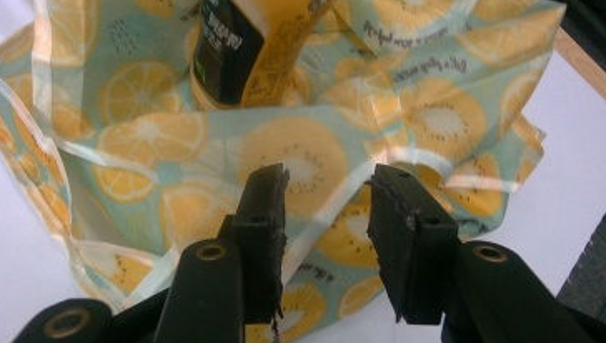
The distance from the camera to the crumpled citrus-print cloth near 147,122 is 6.2 in.
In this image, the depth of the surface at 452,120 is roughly 6.9 in.
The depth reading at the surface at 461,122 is 6.9 in.
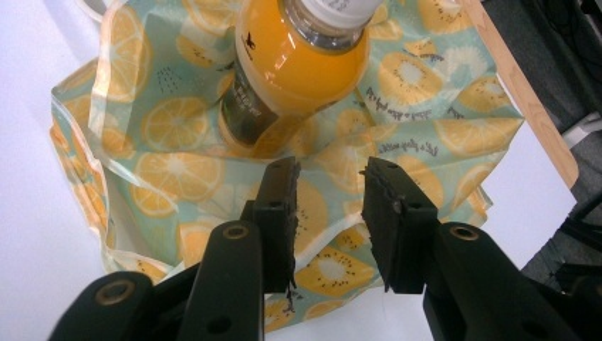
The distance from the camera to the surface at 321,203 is 6.8 in.
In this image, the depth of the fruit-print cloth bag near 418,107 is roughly 8.4 in.
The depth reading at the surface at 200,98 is 8.3 in.
